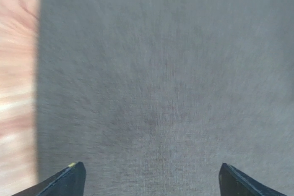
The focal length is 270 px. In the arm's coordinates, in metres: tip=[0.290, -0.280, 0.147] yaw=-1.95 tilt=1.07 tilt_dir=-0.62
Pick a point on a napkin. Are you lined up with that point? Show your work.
Napkin: at (196, 96)
Going straight down, the gripper lands at: (98, 172)
Error right in the picture ≈ 0.112 m
Error up in the picture ≈ 0.091 m
Picture right, in the arm's axes = (cos(yaw), sin(yaw)) = (cos(-1.95), sin(-1.95)) = (-0.370, -0.929)
Picture up, in the arm's axes = (-sin(yaw), cos(yaw)) = (0.929, -0.370)
Move = error right × picture right + error up × picture up = 0.112 × (-0.370, -0.929) + 0.091 × (0.929, -0.370) = (0.043, -0.138) m
Target = tip + move = (0.290, -0.280) + (0.043, -0.138) = (0.333, -0.418) m
Length of the move = √(0.043² + (-0.138)²) = 0.145 m
Lined up (within 0.02 m)? 0.145 ≥ 0.02, so no
